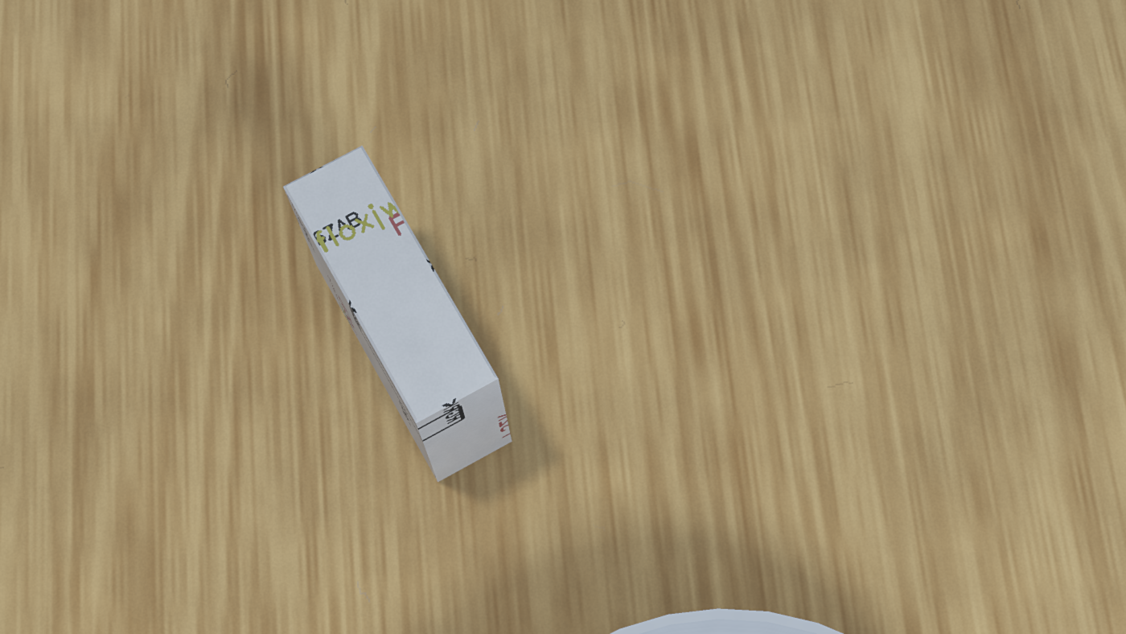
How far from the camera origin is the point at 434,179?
0.655 metres

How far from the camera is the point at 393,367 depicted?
561 millimetres

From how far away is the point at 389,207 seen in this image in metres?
0.579

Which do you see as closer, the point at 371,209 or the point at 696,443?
the point at 371,209

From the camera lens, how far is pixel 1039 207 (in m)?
0.643

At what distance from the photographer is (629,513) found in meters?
0.612

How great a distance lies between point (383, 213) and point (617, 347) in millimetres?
99

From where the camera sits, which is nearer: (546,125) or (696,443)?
(696,443)

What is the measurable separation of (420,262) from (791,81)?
0.166 metres

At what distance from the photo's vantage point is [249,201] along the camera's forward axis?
655 mm

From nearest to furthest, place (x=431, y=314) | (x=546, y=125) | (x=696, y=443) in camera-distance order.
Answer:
(x=431, y=314), (x=696, y=443), (x=546, y=125)

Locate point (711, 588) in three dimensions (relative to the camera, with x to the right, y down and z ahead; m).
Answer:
(0.047, 0.086, 0.603)

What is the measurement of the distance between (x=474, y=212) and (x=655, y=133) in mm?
69

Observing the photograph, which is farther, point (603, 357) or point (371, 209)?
point (603, 357)

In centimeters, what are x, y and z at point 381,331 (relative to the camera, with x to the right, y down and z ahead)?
(-5.4, 0.4, 56.6)

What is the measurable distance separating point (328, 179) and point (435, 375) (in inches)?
2.85

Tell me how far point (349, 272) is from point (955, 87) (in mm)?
229

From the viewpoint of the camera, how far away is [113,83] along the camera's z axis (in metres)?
0.673

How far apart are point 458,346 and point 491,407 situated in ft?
0.088

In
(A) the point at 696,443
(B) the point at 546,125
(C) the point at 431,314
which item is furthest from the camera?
(B) the point at 546,125

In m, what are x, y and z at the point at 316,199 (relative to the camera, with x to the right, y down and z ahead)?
(-0.075, -0.036, 0.581)

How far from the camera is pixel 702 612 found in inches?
21.73

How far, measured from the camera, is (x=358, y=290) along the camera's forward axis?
570 millimetres
